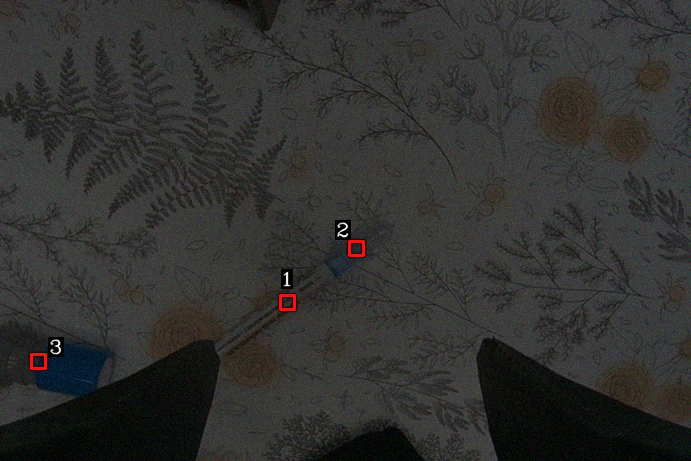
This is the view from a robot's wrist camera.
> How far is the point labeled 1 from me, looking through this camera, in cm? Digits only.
27.5
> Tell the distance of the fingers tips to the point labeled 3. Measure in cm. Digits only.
19.7
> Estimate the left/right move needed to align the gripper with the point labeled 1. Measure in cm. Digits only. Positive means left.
3.5
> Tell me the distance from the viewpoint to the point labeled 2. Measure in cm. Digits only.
27.8
